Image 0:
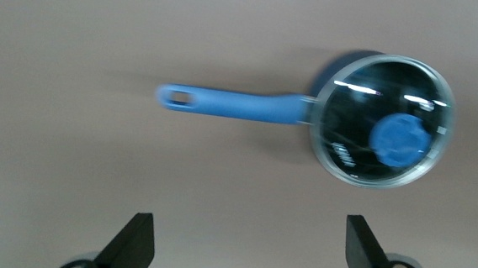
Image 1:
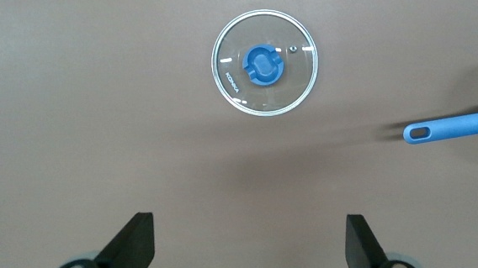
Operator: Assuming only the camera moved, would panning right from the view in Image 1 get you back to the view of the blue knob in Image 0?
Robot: no
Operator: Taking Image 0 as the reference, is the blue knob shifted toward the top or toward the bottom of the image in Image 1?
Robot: toward the top
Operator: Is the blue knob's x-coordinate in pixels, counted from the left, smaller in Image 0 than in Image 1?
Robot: no
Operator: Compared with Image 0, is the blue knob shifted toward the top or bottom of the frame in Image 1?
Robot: top
